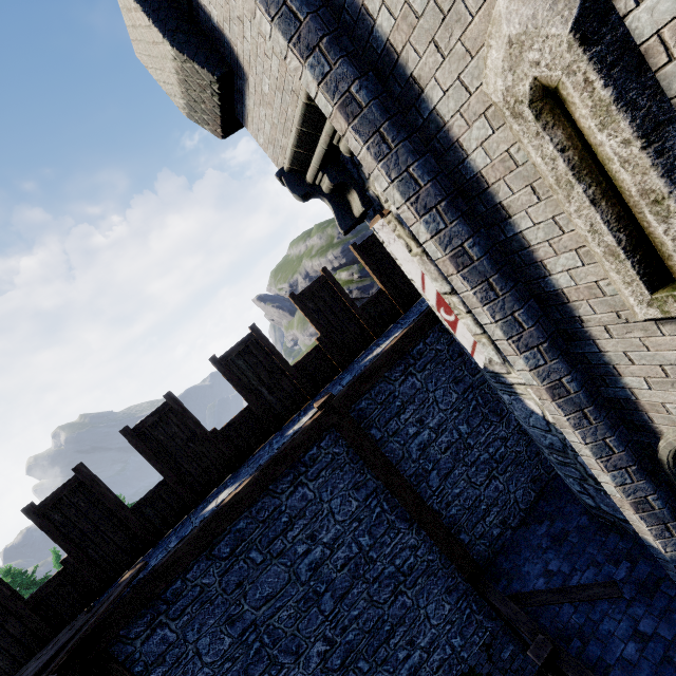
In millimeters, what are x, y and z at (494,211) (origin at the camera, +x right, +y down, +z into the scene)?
(1652, -1330, 3561)

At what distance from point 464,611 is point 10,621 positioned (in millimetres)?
8238

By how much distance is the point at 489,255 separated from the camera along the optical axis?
369cm

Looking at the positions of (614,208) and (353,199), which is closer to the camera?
(614,208)

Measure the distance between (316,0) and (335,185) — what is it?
1992mm

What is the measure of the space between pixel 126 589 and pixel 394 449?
5015 mm

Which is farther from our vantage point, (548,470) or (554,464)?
(548,470)

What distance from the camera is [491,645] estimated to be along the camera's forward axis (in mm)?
7070

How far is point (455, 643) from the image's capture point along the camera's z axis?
684 cm

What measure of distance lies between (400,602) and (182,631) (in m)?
3.93

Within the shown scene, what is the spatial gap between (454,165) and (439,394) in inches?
187

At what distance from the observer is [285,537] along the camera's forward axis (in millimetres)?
6047

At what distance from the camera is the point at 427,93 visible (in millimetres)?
3246

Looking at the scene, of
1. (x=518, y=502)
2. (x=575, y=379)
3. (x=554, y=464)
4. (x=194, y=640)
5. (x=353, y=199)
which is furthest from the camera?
(x=518, y=502)

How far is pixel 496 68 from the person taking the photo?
2.55 m

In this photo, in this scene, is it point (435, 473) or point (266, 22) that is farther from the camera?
point (435, 473)

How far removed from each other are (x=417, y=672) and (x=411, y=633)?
0.76m

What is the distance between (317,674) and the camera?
238 inches

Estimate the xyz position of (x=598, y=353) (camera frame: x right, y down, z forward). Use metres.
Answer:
(2.91, 0.17, 3.78)

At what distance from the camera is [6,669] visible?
5.62 meters

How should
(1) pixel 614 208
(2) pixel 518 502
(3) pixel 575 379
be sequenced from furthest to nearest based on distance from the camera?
(2) pixel 518 502, (3) pixel 575 379, (1) pixel 614 208

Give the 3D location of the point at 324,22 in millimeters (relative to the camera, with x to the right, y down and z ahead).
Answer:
(-129, -3086, 3309)

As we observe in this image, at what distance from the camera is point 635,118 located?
2172 millimetres
